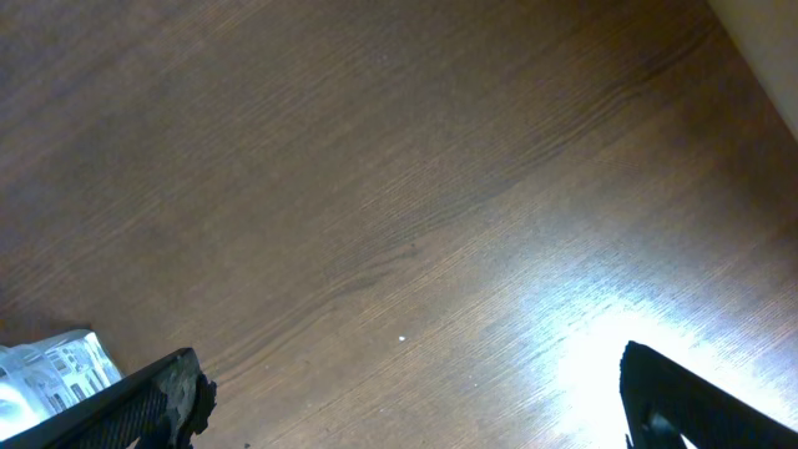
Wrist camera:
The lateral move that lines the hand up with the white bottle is 279 millimeters left.
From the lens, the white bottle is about 331 millimeters away.
